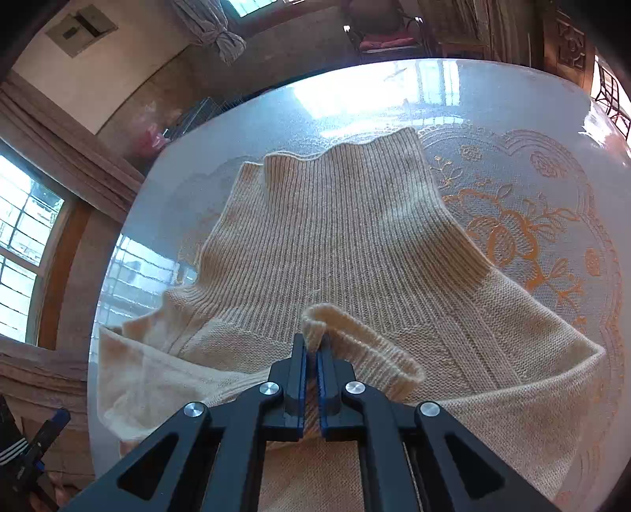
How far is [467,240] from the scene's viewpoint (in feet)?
0.45

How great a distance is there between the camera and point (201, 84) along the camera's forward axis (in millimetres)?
1615

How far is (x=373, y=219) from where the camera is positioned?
17.9 centimetres

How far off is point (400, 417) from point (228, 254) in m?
0.20

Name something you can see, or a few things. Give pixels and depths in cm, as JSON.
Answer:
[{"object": "ribbed turtleneck collar", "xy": [347, 205], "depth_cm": 19.2}]

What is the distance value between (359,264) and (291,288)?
5.4 cm

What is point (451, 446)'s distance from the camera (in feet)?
0.16

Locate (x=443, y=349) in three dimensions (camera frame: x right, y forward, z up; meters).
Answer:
(0.081, 0.128, -0.047)

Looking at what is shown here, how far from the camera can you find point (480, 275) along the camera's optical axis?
13.2cm

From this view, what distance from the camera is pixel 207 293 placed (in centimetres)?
20.8

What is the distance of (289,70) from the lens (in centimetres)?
161.1

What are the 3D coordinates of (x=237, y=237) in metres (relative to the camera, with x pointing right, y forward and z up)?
(-0.069, 0.220, 0.033)

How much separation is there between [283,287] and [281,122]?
25.9 cm

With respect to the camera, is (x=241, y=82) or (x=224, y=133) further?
(x=241, y=82)

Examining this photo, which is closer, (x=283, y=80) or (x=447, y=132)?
(x=447, y=132)

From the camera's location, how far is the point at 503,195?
0.15 metres

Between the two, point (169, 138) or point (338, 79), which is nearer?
point (338, 79)

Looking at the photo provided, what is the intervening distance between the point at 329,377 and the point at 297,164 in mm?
210
